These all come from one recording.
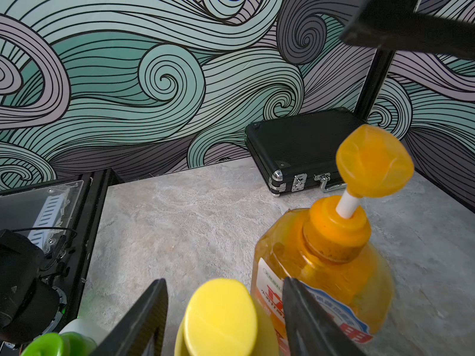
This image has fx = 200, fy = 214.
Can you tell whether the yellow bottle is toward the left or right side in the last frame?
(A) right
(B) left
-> A
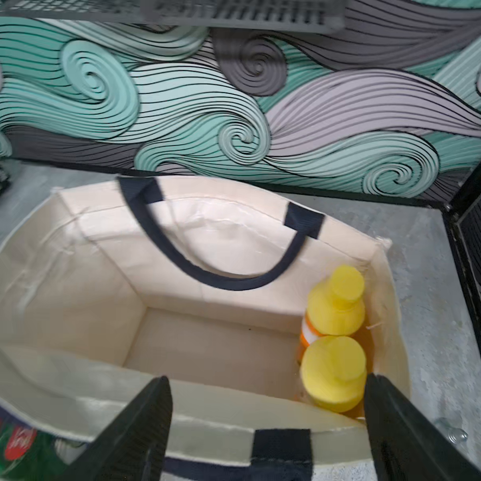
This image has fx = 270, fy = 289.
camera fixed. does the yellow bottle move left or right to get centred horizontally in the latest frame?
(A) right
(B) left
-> B
